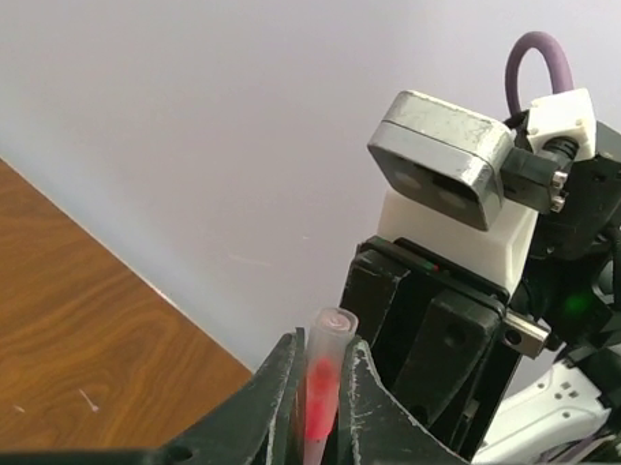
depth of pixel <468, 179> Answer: About 14.9 centimetres
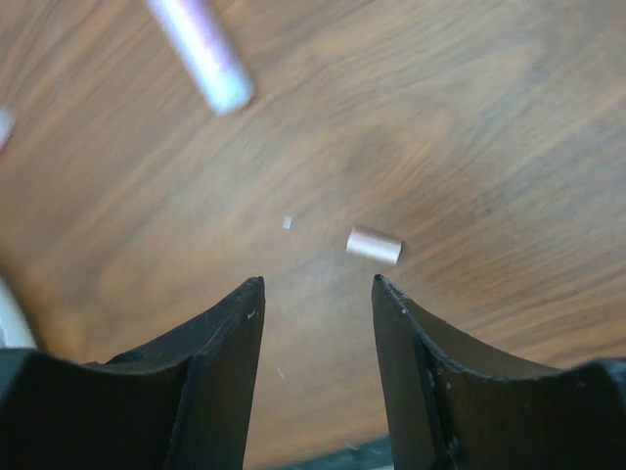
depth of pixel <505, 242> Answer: About 21.1 centimetres
